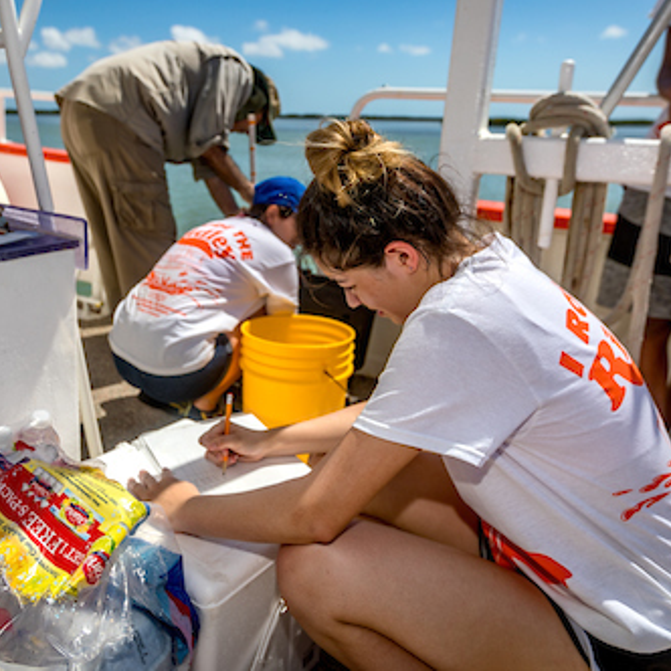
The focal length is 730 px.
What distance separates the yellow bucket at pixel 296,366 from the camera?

1.80m

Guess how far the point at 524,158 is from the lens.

1.56m

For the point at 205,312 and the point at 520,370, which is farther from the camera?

the point at 205,312

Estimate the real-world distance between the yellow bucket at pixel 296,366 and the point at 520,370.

0.83m

